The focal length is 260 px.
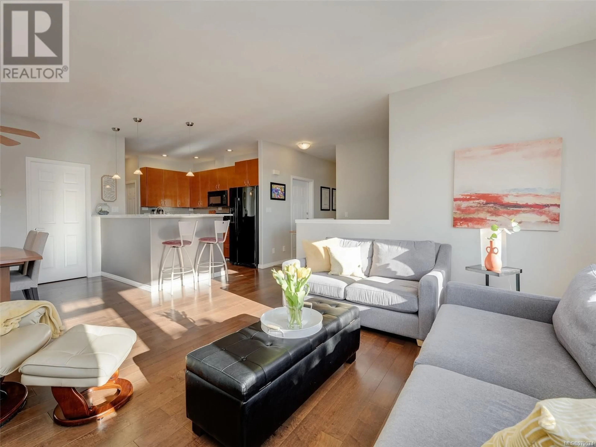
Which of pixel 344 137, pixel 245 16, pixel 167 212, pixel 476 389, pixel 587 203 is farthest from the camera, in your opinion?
pixel 167 212

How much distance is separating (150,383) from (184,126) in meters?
4.21

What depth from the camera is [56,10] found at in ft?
6.72

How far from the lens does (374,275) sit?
3027 mm

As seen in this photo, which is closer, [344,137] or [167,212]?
[344,137]

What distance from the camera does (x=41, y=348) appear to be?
155 cm

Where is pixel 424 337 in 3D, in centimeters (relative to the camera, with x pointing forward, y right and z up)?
(225, 108, -97)

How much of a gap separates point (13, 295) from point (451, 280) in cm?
595

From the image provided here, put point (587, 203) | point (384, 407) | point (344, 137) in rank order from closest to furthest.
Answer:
point (384, 407) → point (587, 203) → point (344, 137)

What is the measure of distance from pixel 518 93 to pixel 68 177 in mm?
6622

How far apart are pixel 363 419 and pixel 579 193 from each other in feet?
9.58

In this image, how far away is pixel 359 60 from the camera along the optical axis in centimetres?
275

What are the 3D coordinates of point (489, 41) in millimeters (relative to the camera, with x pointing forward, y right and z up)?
(2465, 1788, 1694)

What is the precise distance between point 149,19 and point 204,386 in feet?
8.75

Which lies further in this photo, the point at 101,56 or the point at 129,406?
the point at 101,56

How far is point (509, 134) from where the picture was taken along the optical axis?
2865 millimetres

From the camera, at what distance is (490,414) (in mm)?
897

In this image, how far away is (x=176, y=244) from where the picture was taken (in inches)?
153

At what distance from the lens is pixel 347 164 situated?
5.89 m

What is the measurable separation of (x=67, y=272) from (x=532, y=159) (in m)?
6.87

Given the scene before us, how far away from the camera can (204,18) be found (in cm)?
212

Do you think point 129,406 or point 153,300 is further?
point 153,300

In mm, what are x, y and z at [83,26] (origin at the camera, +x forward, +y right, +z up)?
(2203, -1784, 1641)
